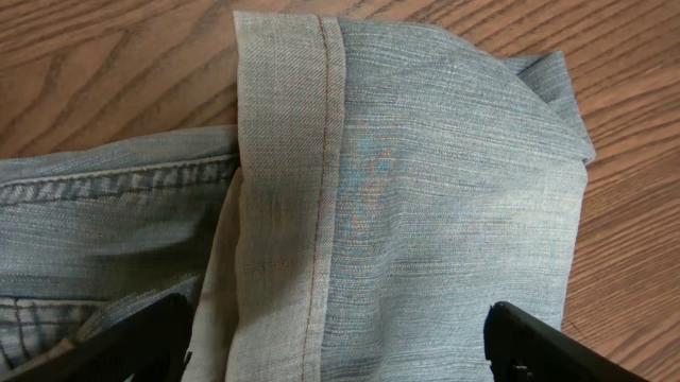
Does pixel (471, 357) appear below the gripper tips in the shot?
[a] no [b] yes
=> b
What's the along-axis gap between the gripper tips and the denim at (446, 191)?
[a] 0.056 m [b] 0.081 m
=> a
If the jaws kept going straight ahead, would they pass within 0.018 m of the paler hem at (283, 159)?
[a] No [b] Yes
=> a
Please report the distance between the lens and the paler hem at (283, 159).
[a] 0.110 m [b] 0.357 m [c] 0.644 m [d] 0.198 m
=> a
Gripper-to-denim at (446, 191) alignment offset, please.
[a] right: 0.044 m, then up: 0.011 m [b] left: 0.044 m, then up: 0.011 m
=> a
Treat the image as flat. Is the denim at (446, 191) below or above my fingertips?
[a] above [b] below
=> a
